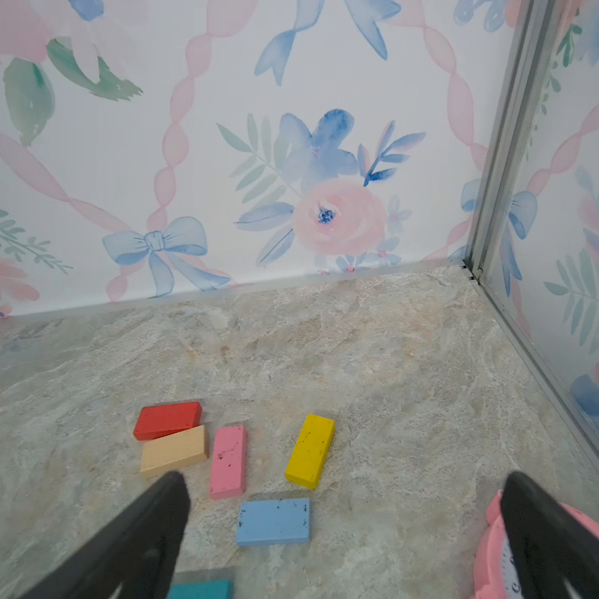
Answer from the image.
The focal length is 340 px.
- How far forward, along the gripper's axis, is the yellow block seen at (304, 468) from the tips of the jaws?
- Approximately 149 millimetres.
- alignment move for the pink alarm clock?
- 101 millimetres right / 175 millimetres down.
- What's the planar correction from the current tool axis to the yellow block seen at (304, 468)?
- 42 millimetres left / 181 millimetres down.
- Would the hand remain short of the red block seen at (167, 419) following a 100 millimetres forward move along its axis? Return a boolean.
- True
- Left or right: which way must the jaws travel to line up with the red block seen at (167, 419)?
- Left.
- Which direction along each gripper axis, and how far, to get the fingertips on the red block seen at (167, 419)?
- 190 millimetres left / 173 millimetres down / 198 millimetres forward.
